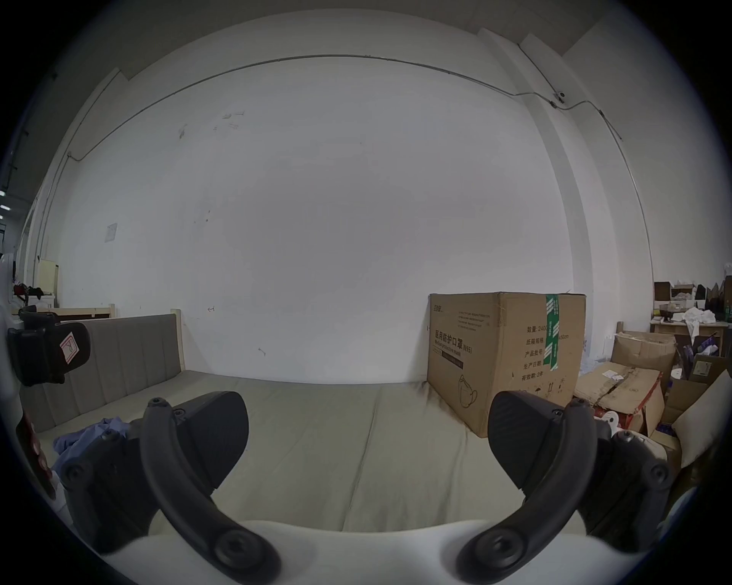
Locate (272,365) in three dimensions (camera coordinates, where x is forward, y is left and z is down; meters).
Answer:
(1.083, 0.515, 0.404)

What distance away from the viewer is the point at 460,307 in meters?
0.822

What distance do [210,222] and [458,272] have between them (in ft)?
5.053

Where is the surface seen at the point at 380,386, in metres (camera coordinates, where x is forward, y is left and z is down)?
(1.085, -0.078, 0.497)

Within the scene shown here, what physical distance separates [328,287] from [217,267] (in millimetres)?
683

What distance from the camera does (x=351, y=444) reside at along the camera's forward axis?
571 millimetres

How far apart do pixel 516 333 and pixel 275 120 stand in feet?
5.963

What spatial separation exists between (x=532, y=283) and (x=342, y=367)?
4.573 feet

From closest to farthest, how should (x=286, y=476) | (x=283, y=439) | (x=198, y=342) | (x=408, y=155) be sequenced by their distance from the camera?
(x=286, y=476), (x=283, y=439), (x=198, y=342), (x=408, y=155)

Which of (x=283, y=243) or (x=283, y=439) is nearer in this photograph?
(x=283, y=439)

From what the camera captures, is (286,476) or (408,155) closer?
(286,476)

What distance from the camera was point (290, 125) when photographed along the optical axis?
3.683ft

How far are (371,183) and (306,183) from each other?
1.248ft

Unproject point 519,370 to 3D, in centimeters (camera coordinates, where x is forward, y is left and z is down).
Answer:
(56.3, -50.3, 25.4)

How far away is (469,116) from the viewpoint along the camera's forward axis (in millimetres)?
1231

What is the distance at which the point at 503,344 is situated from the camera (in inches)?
22.13

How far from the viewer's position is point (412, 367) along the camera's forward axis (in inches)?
45.52

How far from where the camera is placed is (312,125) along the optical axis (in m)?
1.136

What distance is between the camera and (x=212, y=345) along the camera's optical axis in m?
1.050

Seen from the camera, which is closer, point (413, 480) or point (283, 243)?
point (413, 480)

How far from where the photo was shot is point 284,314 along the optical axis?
1.100 metres

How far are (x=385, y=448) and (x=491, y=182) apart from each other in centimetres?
164.8

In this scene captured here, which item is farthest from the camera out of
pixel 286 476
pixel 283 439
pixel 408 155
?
pixel 408 155
